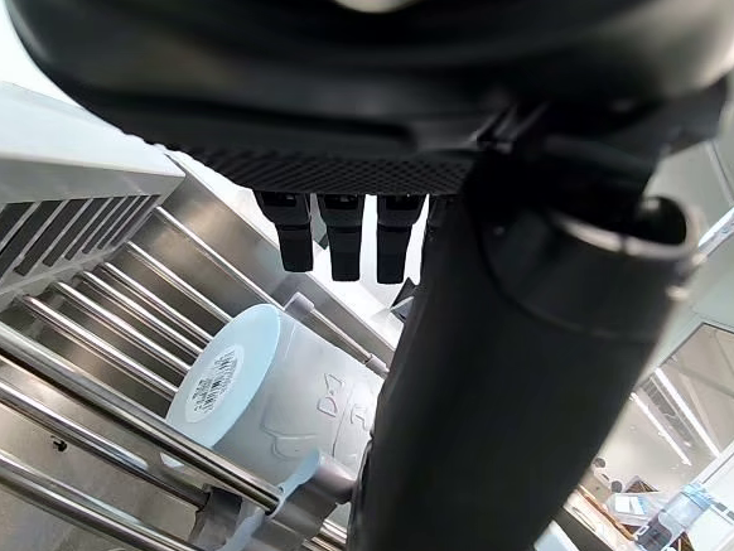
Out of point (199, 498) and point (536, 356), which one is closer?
point (536, 356)

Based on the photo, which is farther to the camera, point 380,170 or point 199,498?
point 199,498

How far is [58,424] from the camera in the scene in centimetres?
11.3

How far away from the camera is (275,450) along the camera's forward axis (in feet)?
0.46

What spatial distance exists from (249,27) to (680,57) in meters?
0.05

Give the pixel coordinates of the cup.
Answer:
(255, 383)

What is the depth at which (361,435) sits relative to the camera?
0.16m

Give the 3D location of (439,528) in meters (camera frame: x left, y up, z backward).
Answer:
(-0.012, -0.043, -0.061)

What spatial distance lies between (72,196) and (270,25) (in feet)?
0.58

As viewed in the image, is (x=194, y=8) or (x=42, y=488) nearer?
(x=194, y=8)

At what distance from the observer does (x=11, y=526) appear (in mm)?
136

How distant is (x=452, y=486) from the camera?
0.189 ft

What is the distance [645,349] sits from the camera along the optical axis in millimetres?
47

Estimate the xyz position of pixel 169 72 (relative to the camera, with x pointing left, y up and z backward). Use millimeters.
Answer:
(22, 23, -45)

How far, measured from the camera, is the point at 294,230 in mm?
146

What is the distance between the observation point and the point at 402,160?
0.06 meters

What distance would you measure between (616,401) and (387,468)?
38mm
